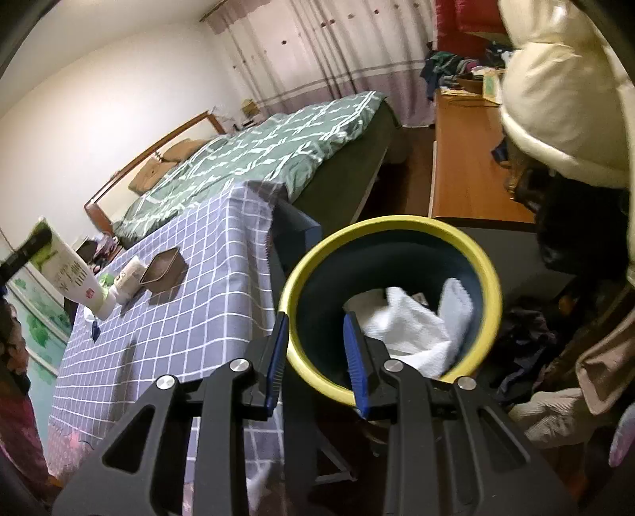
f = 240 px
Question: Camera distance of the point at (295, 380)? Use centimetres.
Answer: I'd estimate 23.2 cm.

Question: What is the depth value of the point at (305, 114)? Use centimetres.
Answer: I'd estimate 166.3 cm.

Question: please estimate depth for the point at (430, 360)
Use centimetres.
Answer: Approximately 26.9 cm.

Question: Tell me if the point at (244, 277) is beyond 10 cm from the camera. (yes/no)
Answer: Yes.

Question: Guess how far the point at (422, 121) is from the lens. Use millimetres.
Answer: Close to 2168 mm.

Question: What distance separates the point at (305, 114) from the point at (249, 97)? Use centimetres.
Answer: It's about 182.6 cm.

